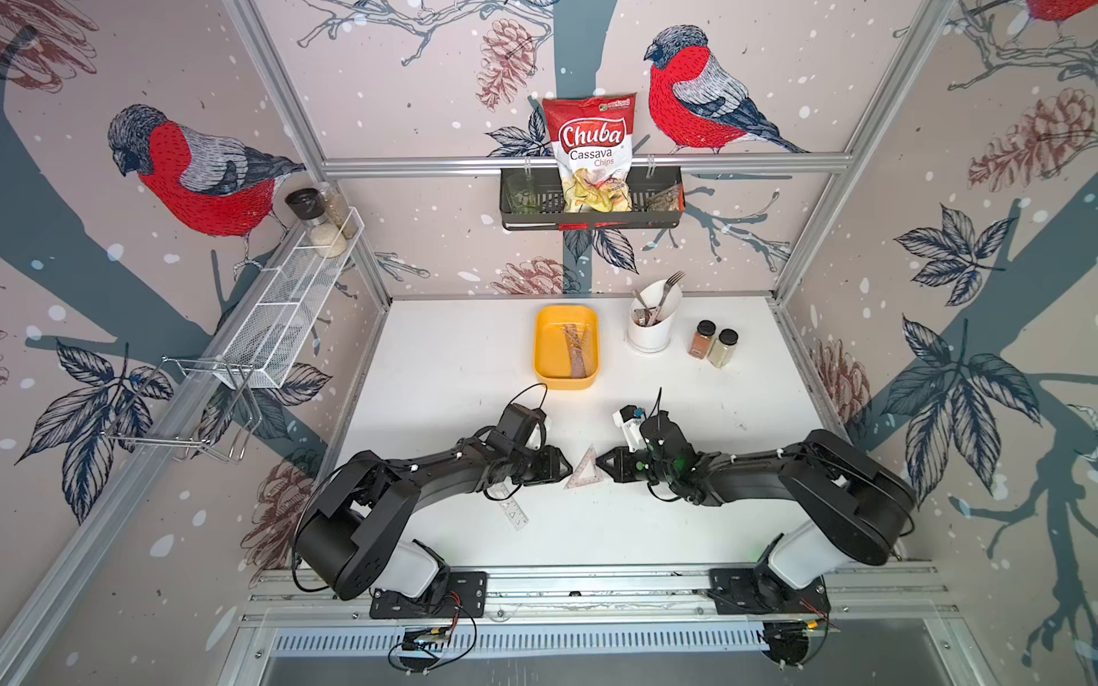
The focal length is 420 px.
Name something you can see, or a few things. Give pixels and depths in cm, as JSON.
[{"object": "pale spice jar", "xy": [720, 354], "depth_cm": 103.6}, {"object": "brown spice jar", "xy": [703, 338], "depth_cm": 103.3}, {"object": "black lid jar on shelf", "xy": [309, 204], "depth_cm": 78.8}, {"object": "red cassava chips bag", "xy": [592, 136], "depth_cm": 81.7}, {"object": "white utensil holder cup", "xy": [652, 312], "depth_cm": 107.0}, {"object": "metal fork in cup", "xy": [671, 281], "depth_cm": 101.9}]
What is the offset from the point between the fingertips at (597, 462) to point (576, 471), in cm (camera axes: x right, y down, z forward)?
-4.4, 2.1, 0.8
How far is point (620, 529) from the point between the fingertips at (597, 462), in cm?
13.4
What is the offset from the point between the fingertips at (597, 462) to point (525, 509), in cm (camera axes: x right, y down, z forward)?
-14.9, 8.1, -4.4
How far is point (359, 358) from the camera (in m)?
1.149
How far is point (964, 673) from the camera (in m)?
0.675
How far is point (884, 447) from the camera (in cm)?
88.9
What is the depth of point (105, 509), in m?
0.496
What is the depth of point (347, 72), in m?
0.817
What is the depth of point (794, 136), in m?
0.926
